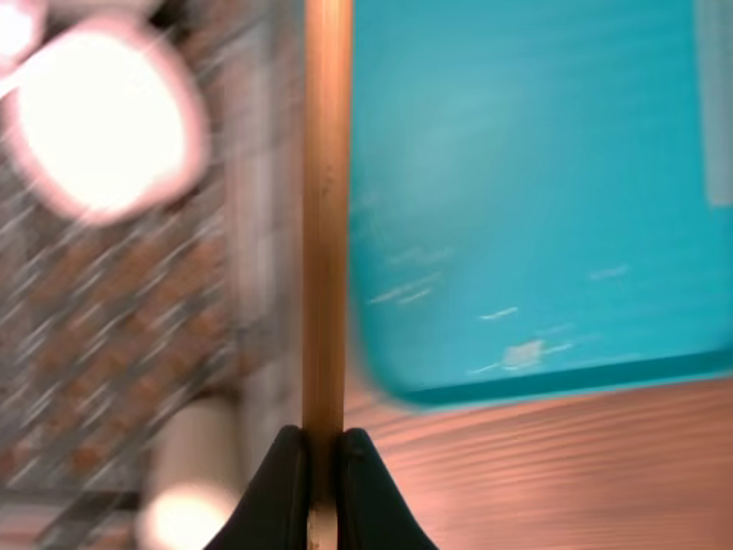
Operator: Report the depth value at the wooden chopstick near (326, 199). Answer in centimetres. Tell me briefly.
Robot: 8.5 cm.
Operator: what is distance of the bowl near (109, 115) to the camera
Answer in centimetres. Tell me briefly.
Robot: Looks like 27.1 cm.
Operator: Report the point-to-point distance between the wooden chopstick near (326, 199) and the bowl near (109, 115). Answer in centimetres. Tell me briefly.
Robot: 24.6 cm or so.
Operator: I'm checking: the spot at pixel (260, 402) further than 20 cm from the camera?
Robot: yes
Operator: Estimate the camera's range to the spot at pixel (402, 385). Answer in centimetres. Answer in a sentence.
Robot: I'd say 39.2 cm.
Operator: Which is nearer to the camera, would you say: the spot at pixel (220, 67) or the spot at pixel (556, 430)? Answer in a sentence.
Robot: The spot at pixel (220, 67) is the nearer one.
